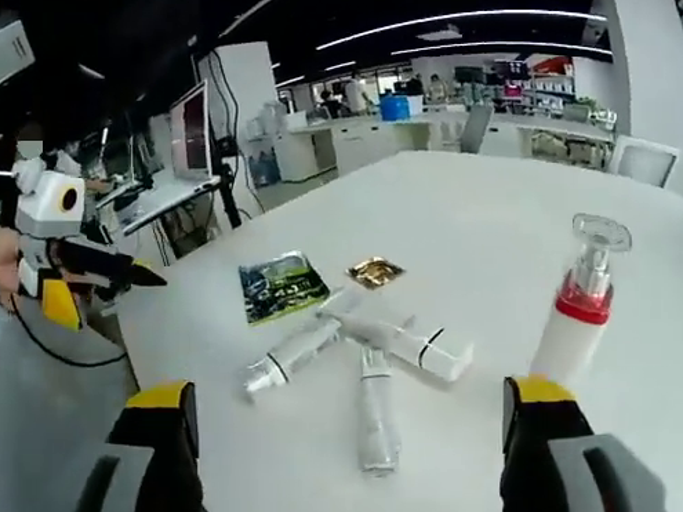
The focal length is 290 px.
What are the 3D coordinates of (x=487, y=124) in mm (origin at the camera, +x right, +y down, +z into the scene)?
(981, -887, 1636)

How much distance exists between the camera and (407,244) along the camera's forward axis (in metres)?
0.463

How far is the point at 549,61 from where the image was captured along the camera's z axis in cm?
341.0

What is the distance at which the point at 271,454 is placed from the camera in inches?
7.75

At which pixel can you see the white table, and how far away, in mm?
[490,221], 482 mm

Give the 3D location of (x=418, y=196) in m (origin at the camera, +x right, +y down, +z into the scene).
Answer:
(0.178, -0.137, 0.646)

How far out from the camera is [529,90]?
3.549 metres

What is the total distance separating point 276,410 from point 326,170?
13.050 ft

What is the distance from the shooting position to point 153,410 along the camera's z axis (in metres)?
0.072

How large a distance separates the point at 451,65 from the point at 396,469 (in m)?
6.024

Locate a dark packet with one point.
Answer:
(280, 287)

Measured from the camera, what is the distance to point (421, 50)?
4.579 metres

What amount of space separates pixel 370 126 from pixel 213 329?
274.8 cm

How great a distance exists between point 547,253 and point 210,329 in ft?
1.647

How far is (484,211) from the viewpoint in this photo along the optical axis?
0.523 m

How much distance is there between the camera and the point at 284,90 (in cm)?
504.2

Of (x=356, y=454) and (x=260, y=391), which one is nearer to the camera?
(x=356, y=454)

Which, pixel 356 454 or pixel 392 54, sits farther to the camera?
pixel 392 54

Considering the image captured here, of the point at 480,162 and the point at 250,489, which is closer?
the point at 250,489

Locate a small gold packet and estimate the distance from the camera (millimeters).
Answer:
(375, 271), 411 millimeters
